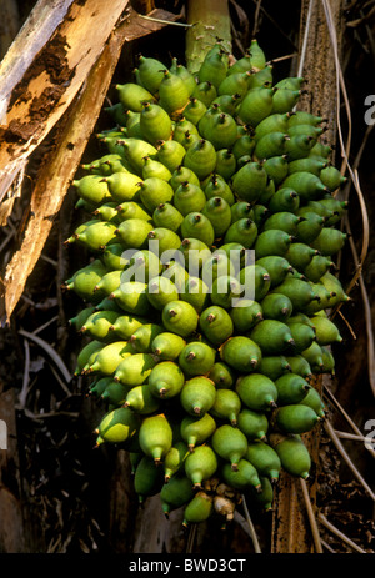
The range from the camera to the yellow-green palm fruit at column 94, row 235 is 99.5 cm.
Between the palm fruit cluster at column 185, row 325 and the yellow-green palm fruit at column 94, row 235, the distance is 17.6 cm.
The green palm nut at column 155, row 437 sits 88.1 cm from the camera.
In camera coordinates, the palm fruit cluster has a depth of 91.3 cm.
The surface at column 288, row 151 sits 103.3 cm from the camera.
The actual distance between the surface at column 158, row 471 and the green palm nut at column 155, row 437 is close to 6.6 cm.
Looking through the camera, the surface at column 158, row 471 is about 92.8 cm away.
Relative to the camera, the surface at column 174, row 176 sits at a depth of 98.3 cm.
